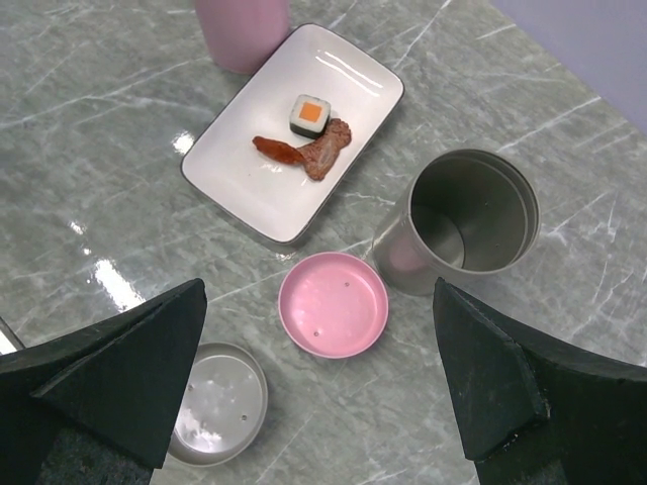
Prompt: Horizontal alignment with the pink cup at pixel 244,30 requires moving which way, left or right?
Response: left

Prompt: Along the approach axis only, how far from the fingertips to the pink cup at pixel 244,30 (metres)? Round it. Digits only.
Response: 0.36

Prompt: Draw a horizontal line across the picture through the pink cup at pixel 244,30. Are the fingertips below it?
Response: yes

